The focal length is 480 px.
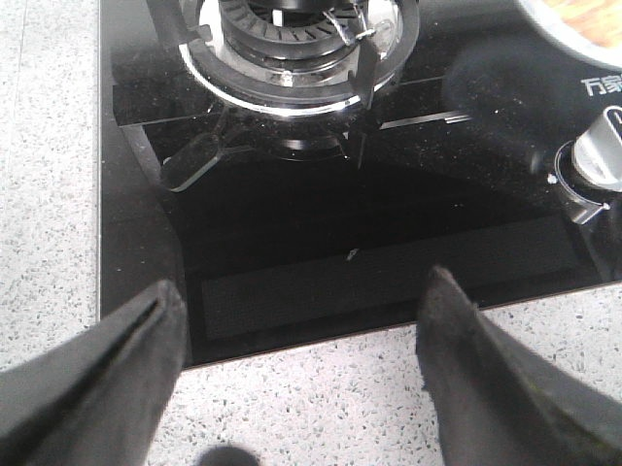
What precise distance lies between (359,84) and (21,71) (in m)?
0.25

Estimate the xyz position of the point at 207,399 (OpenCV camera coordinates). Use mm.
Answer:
(-54, 97, 247)

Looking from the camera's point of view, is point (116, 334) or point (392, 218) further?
point (392, 218)

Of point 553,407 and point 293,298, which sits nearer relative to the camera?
point 553,407

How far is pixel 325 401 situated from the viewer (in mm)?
247

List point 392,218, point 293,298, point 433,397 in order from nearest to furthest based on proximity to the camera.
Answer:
point 433,397 → point 293,298 → point 392,218

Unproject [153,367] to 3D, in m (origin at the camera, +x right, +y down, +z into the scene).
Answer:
(-0.031, 0.031, 0.094)

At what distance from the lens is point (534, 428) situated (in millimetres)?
70

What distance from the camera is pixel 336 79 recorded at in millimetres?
332

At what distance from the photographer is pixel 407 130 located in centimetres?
32.7

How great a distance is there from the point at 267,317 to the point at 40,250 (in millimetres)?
143

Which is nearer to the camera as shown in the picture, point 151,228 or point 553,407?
point 553,407

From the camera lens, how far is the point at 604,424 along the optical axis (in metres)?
0.06

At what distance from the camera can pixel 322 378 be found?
0.25 metres

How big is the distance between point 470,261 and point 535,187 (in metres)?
0.07

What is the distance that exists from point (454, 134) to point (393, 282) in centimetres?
11.8

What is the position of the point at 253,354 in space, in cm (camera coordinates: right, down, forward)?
(-3.1, 7.7, 25.6)

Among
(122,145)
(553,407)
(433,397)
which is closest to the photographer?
(553,407)

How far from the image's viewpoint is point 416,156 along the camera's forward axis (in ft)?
1.04

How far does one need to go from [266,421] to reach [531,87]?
0.28 metres

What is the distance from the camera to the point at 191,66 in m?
0.34

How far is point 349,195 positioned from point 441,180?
61 mm

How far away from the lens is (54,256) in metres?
0.28
